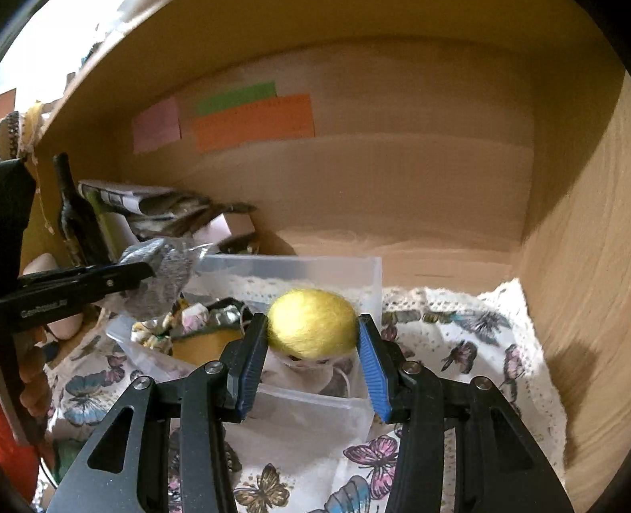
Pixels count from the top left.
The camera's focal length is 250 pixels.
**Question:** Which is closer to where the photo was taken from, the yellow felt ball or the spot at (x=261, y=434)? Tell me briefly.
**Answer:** The yellow felt ball, it seems.

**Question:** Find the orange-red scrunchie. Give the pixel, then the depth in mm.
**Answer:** I don't see the orange-red scrunchie anywhere in the frame.

